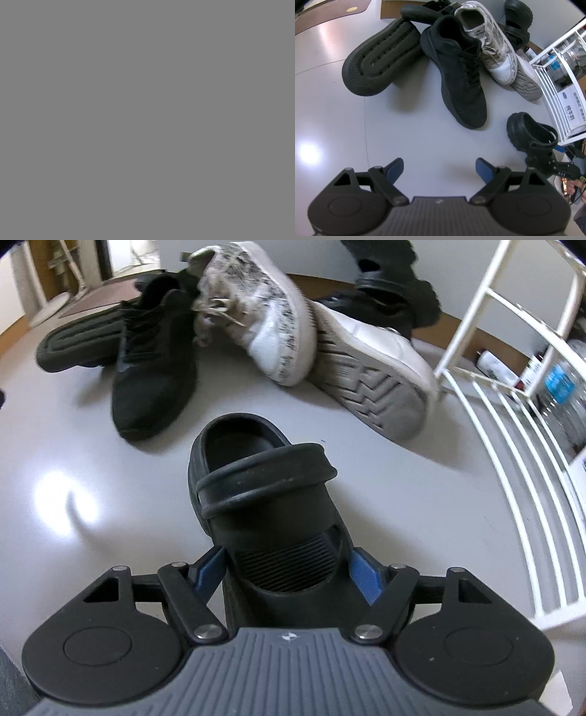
Q: Work out whether the black clog at (x=271, y=496) or the white rack at (x=513, y=445) is the more distant one.
A: The white rack
Q: Judging by depth only, is the point at (x=303, y=407) nearer to the viewer than the glossy grey floor at (x=421, y=504)? Answer yes or no.
A: No
Q: How far do you reckon the black clog at (x=271, y=496) is from the white rack at (x=513, y=445)?
A: 393 millimeters
Q: Identify whichever of the point at (x=395, y=538) and the point at (x=377, y=400) lies farther from the camera.
A: The point at (x=377, y=400)
